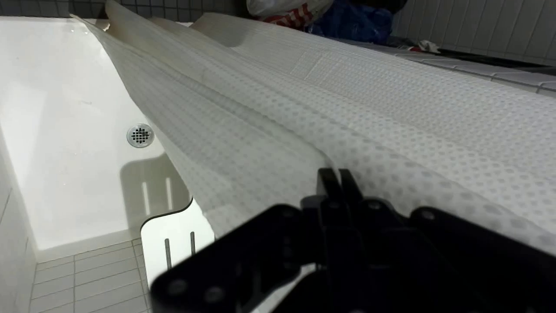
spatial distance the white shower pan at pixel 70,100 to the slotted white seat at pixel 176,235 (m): 0.68
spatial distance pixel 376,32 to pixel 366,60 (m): 0.92
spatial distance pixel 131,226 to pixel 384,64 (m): 1.46
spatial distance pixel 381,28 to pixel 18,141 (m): 1.53
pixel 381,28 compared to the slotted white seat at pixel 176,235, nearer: slotted white seat at pixel 176,235
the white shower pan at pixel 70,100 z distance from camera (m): 1.25
